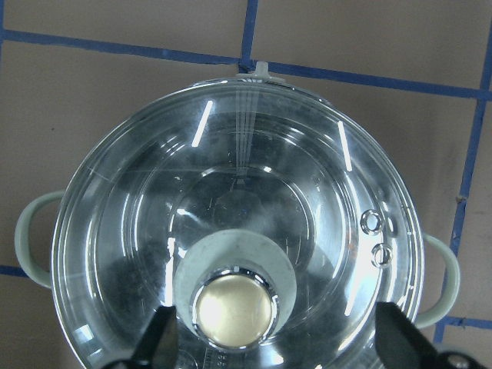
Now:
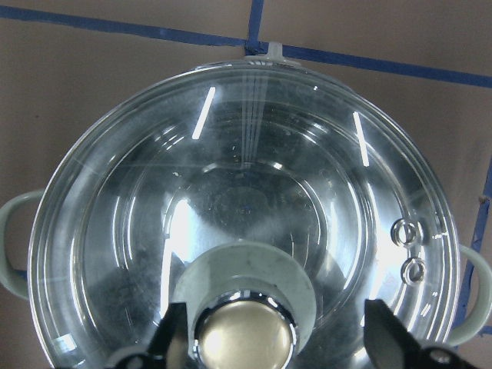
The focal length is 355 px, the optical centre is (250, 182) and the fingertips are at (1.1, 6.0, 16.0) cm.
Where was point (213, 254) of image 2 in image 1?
[208, 240]
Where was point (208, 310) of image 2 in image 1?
[203, 283]
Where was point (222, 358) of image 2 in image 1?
[214, 322]
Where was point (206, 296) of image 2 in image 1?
[202, 274]
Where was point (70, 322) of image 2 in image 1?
[87, 313]
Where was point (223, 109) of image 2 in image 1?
[218, 120]
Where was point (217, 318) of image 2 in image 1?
[210, 289]
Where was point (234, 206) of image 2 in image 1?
[230, 206]
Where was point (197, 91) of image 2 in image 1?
[195, 104]
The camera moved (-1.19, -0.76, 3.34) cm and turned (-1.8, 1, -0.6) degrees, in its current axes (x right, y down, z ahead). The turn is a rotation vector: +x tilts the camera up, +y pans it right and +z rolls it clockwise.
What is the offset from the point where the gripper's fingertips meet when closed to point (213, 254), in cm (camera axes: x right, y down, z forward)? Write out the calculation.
In image 1: (208, 240)
Lens distortion: small
With the camera's turn undone = (208, 240) rotated by (1.8, -1, 0.6) degrees = (201, 228)
Disparity in y = 228 - 254 = -26 px
Pixels from centre = 228 - 182 = 46 px
Depth = (focal length × move down - pixels from centre × move ahead) / disparity = (355 × (-0.76) - 46 × 3.34) / (-26) = (-269.8 - 153.64) / (-26) = -423.44 / (-26) = 16.3 cm
Right of the camera = (x - centre x) × depth / focal length = (213 - 250) × 16.3 / 355 = -1.7 cm
Down from the camera = (y - centre y) × depth / focal length = (254 - 182) × 16.3 / 355 = 3.3 cm
From the fingertips = (right, down, depth) - fingertips = (-1.7, 3.3, 16.3) - (1.1, 6.0, 16.0) = (-2.8, -2.7, 0.3) cm
Would closing now pinch that exact spot? no
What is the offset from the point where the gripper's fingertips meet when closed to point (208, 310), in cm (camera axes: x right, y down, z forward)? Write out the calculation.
In image 1: (203, 283)
Lens distortion: small
With the camera's turn undone = (203, 283) rotated by (1.8, -1, 0.6) degrees = (196, 271)
Disparity in y = 271 - 310 = -39 px
Pixels from centre = 271 - 182 = 89 px
Depth = (focal length × move down - pixels from centre × move ahead) / disparity = (355 × (-0.76) - 89 × 3.34) / (-39) = (-269.8 - 297.26) / (-39) = -567.06 / (-39) = 14.5 cm
Right of the camera = (x - centre x) × depth / focal length = (208 - 250) × 14.5 / 355 = -1.7 cm
Down from the camera = (y - centre y) × depth / focal length = (310 - 182) × 14.5 / 355 = 5.2 cm
From the fingertips = (right, down, depth) - fingertips = (-1.7, 5.2, 14.5) - (1.1, 6.0, 16.0) = (-2.8, -0.8, -1.5) cm
Would closing now pinch that exact spot? maybe
